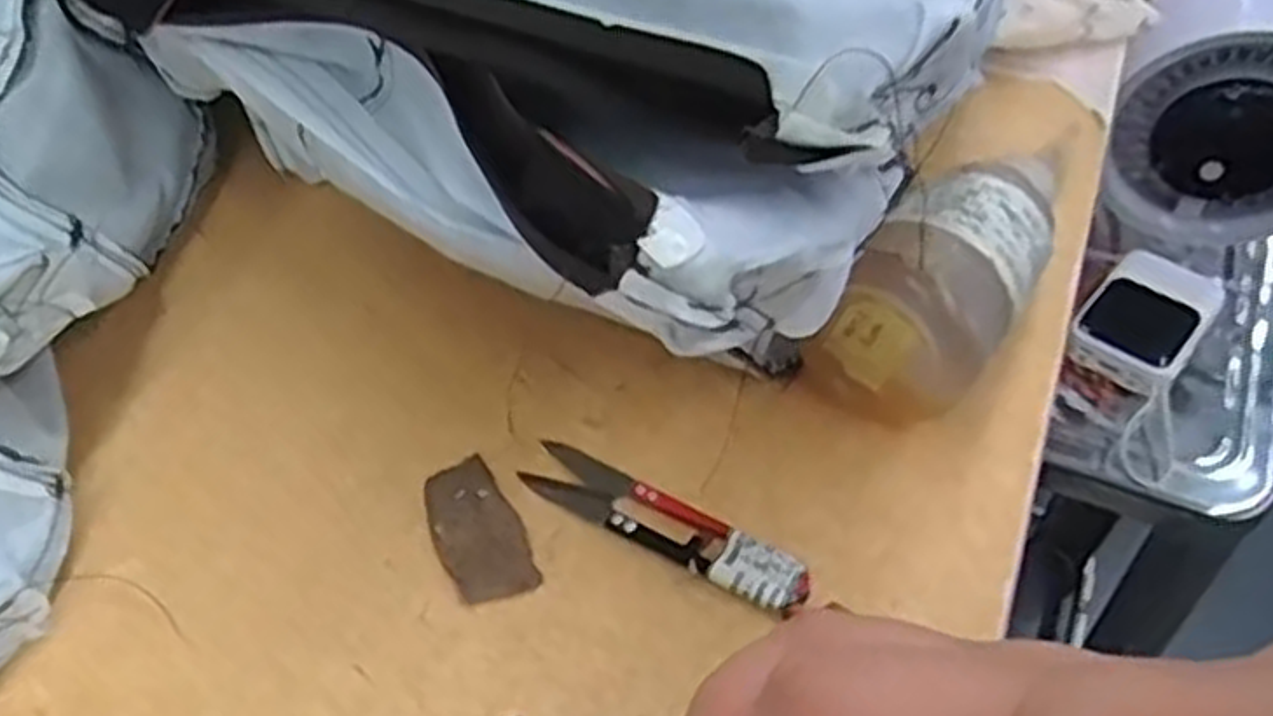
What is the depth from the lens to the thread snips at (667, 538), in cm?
37.9
